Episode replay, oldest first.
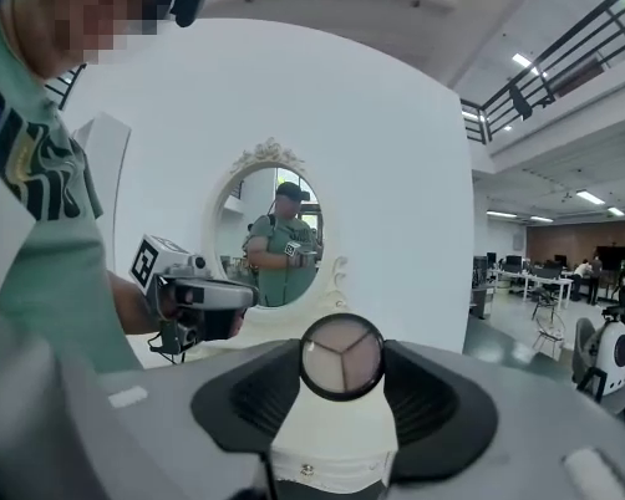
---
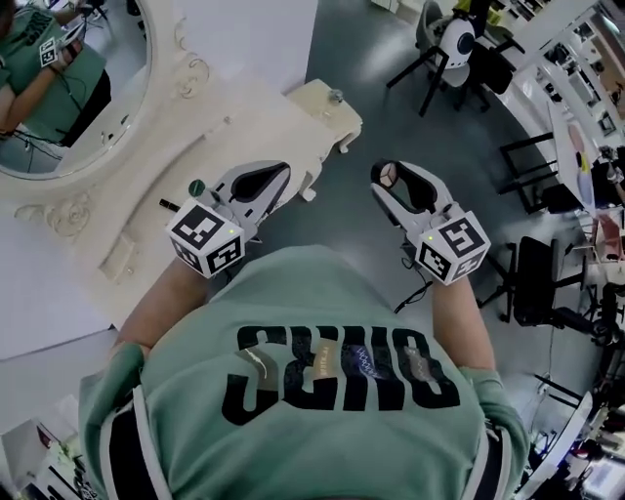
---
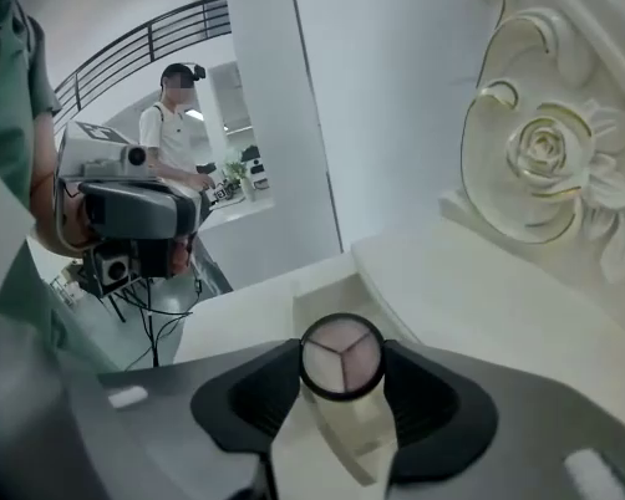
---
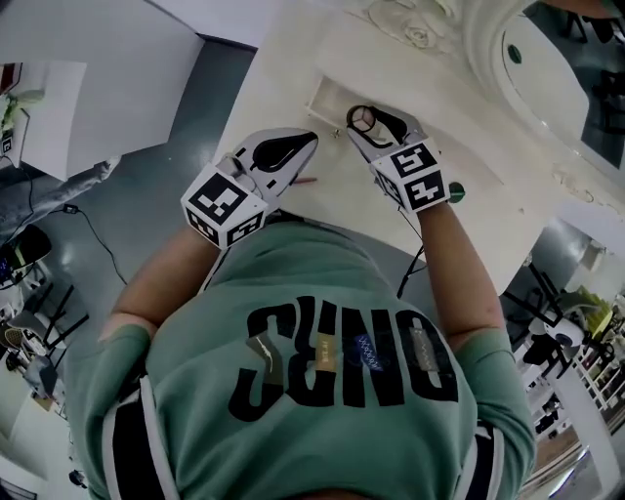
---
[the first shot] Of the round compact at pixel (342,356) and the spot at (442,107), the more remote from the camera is the spot at (442,107).
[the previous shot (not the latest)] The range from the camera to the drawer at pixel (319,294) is 20.3 cm.
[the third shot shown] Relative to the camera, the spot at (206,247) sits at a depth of 85.1 cm.
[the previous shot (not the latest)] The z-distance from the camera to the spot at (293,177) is 77.8 cm.
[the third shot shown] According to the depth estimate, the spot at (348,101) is 39.9 cm from the camera.
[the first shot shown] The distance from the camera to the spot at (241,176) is 70.7 cm.
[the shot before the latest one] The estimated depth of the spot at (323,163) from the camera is 76.6 cm.
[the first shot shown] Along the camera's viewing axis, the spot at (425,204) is 65.2 cm out.
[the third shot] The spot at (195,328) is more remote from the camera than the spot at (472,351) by 18.1 cm.
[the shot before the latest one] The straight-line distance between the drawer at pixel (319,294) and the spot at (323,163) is 70.4 cm.
